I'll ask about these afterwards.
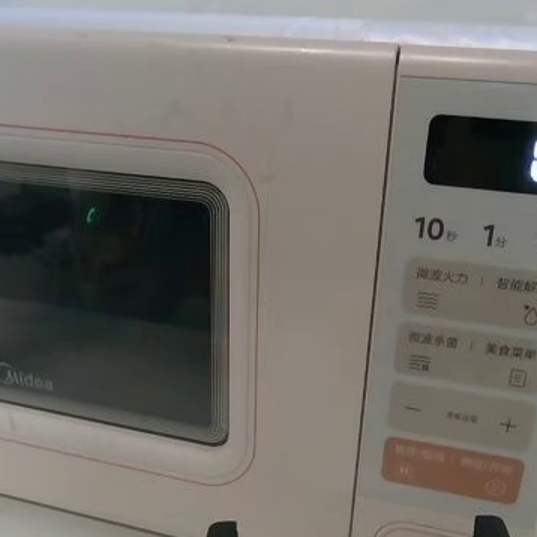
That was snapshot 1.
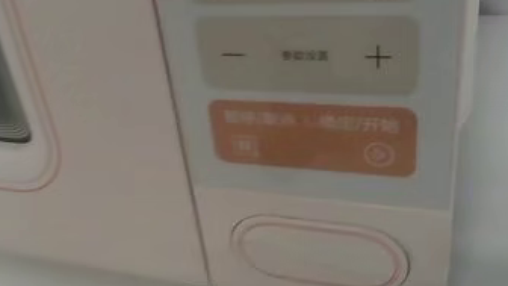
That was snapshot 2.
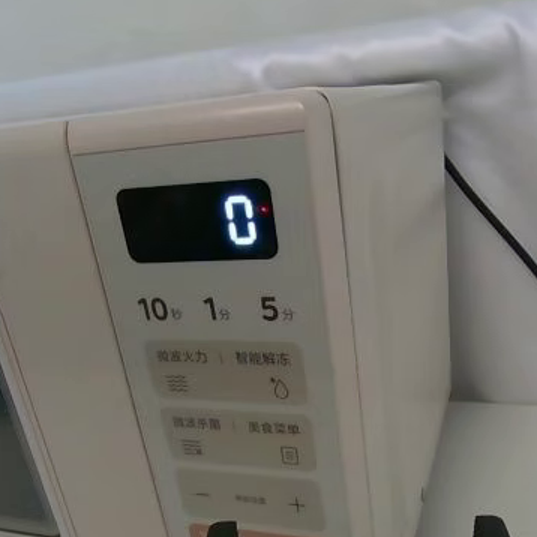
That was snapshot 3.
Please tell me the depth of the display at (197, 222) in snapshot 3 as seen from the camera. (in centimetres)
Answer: 18.2
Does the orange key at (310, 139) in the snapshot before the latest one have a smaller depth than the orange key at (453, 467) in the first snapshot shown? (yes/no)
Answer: Yes
